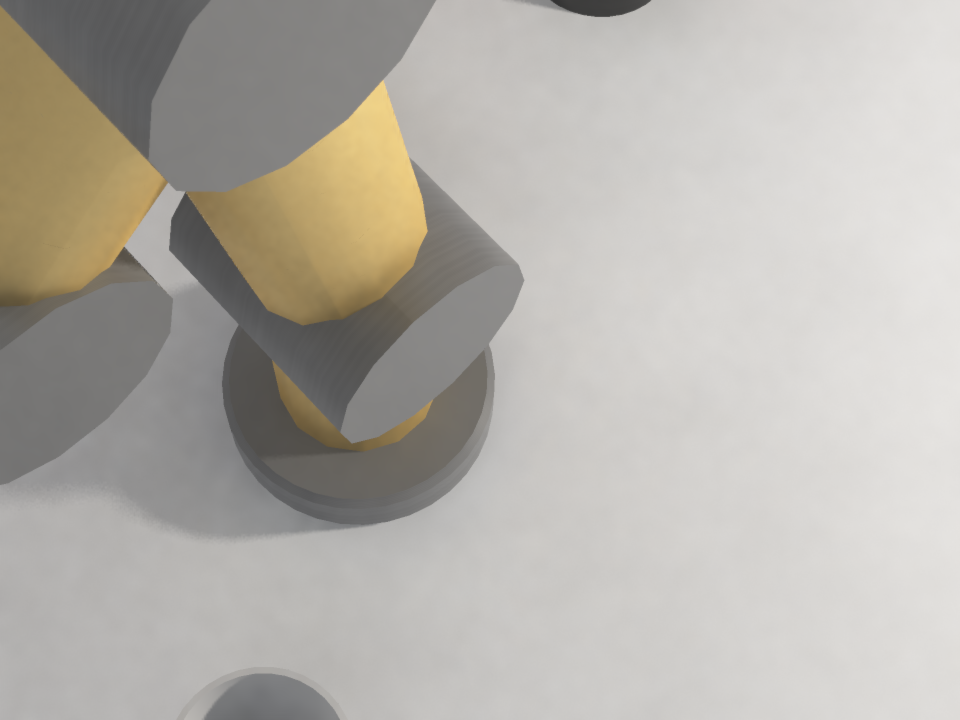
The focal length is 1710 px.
How far is the point at (836,663) from where the picture was taken? Give it in centimeters.
Roughly 87.1 cm from the viewpoint.
How far does the point at (664,654) lie from the point of view of this shot? Give it in centimeters.
87.1 cm or so.
How far away from the viewer does the point at (250,590) sit? Give it in centimeters.
It's about 87.8 cm away.
Say how much deeper the point at (327,426) sits than the point at (28,278). Give it in centimeters.
The gap is 27.3 cm.
distance from camera to the point at (143,50)? Give it in centimeters.
Its depth is about 42.6 cm.
What depth would a depth sensor at the camera report for the point at (164,99)? Give it in centimeters.
Depth: 43.2 cm.
